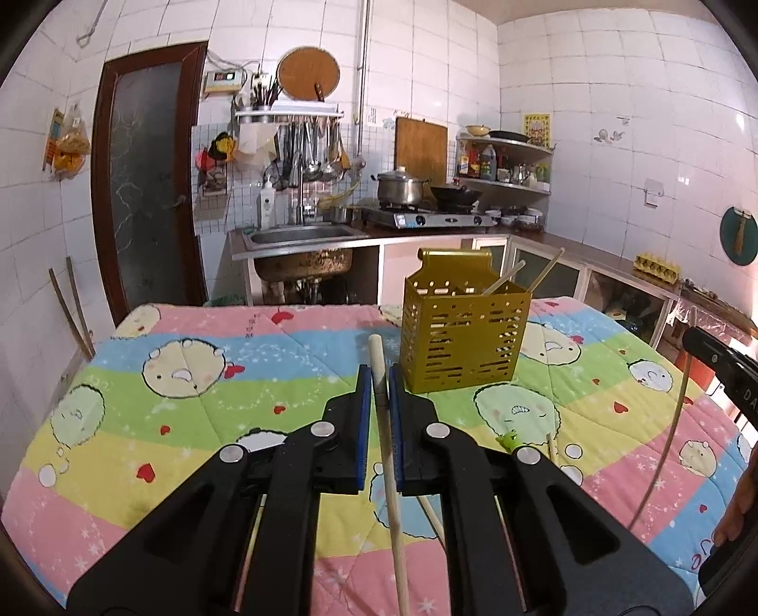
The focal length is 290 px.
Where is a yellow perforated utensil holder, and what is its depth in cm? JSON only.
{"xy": [462, 336], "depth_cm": 33.7}
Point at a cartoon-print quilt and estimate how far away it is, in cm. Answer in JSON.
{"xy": [185, 381], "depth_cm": 32.6}
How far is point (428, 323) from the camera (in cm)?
32.2
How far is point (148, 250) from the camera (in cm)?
122.2
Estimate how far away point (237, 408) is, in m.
0.303
